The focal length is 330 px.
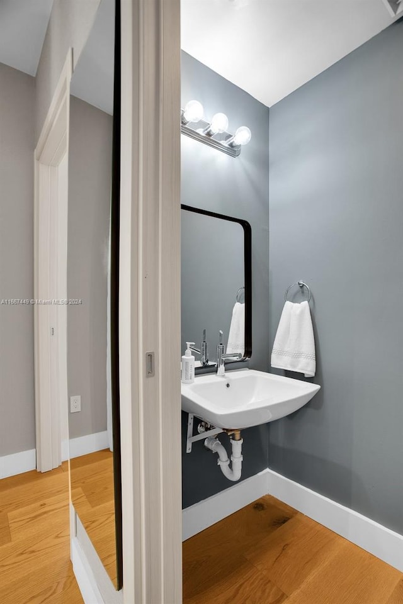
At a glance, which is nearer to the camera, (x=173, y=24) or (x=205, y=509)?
(x=173, y=24)

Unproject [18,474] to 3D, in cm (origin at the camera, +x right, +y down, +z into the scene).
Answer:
(-120, 113, 217)

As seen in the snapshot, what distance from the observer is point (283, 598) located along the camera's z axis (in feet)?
4.19

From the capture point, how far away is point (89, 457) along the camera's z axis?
1143 mm

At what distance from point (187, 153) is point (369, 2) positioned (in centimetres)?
97

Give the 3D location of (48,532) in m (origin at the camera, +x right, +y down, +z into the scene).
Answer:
(-0.75, 1.13, 1.61)

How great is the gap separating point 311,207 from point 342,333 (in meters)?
0.70

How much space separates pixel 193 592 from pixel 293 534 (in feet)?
1.89

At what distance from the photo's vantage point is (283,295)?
194 centimetres

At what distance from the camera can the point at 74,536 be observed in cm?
137

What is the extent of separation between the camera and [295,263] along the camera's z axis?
188 centimetres

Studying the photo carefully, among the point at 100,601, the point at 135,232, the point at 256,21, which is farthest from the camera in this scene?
the point at 256,21

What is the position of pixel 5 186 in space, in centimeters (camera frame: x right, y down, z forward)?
(-127, -75, 214)

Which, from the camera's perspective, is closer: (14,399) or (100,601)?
(100,601)

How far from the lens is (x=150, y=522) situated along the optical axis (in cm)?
87

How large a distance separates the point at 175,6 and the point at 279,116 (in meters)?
1.24

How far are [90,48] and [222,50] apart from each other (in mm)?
843

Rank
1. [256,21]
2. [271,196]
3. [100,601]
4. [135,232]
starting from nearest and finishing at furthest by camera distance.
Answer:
[135,232] → [100,601] → [256,21] → [271,196]

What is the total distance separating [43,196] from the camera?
2.19 m

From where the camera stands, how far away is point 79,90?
1144 mm

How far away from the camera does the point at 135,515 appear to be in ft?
2.81

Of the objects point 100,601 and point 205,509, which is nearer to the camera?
point 100,601

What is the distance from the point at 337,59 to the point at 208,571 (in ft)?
8.17
